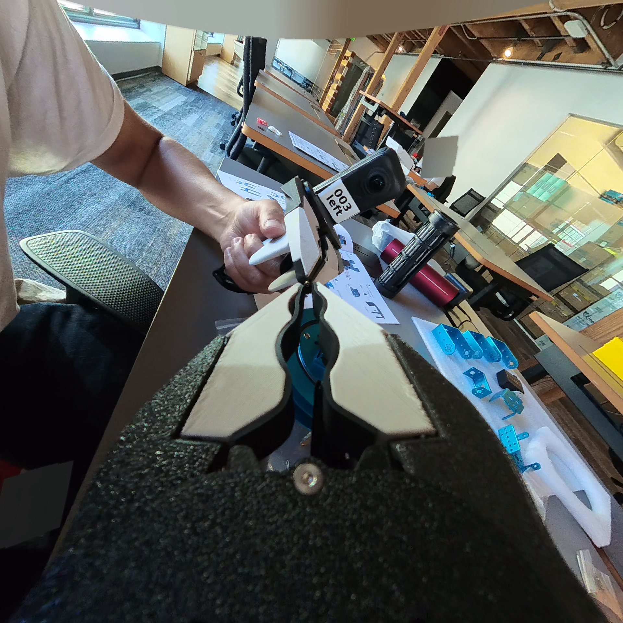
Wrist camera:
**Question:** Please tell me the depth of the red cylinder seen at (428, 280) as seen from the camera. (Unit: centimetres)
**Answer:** Depth: 63 centimetres.

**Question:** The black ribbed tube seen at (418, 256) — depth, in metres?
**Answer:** It's 0.49 metres away.

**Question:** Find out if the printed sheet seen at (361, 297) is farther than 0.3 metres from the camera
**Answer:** Yep.

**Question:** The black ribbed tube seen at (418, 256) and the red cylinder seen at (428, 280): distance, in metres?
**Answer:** Roughly 0.16 metres.

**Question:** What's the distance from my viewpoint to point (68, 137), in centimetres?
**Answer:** It's roughly 26 centimetres from the lens.

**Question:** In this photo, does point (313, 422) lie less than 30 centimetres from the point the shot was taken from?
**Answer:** Yep.

